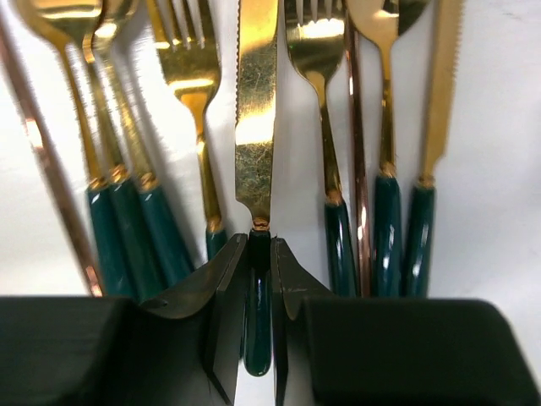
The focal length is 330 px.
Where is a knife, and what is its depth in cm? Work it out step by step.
Location: (258, 16)
Edges: (235, 187), (270, 188)
Size in pixels = √((270 - 235)² + (188 - 187)²) = 35 px
True size ≈ 1.4 cm
Depth = focal length × true size / size in pixels = 330 × 1.4 / 35 = 13.2 cm
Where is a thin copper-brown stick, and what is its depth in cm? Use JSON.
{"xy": [35, 126], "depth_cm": 13.8}
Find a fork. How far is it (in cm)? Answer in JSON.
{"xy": [316, 48], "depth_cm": 13.3}
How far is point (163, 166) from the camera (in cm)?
14.7
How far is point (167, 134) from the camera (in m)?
0.143
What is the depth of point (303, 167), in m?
0.152
